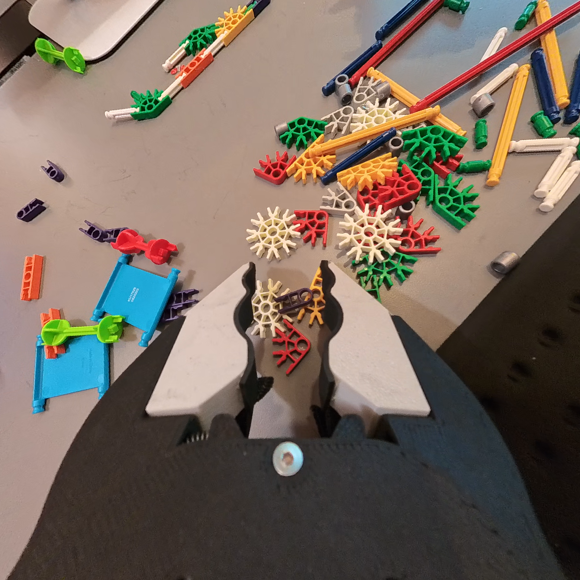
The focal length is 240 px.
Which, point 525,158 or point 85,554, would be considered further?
point 525,158

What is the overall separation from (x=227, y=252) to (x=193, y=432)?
0.433 feet

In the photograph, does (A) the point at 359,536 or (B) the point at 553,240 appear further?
(B) the point at 553,240

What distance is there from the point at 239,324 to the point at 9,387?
0.224 m

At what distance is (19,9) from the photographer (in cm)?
30.3

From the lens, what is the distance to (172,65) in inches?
8.84

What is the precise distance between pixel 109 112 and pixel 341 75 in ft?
0.670

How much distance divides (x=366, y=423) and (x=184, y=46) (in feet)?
1.062

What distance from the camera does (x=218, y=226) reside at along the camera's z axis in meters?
0.181

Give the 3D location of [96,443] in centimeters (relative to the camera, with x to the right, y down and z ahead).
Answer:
(-4.4, 3.5, 5.5)

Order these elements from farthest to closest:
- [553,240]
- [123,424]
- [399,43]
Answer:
[399,43], [553,240], [123,424]

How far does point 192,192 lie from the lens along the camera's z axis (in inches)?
7.59

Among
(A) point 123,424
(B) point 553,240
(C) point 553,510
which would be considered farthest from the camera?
(B) point 553,240

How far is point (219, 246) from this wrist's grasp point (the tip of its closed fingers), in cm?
6.0

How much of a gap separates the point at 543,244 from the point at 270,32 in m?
0.267

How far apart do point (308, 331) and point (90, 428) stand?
11.1 cm

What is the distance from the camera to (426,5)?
18.8cm

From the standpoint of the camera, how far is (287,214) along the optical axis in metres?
0.166

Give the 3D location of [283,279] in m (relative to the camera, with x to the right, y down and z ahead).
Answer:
(-0.004, -0.007, 0.162)

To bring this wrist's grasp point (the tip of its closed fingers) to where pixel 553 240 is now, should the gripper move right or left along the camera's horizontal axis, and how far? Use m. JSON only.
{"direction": "right", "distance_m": 0.138}

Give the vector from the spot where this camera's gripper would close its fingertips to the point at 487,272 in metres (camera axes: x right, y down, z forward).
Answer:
(0.114, 0.005, -0.012)

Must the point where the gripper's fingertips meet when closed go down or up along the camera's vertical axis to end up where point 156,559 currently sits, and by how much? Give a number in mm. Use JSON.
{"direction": "down", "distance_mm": 57}

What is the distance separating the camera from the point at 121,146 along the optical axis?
0.218 metres

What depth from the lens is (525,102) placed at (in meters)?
0.157

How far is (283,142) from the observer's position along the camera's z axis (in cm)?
18.3

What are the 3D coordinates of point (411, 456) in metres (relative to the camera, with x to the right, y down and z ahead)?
(0.025, 0.034, 0.050)

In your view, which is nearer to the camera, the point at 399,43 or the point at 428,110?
the point at 428,110
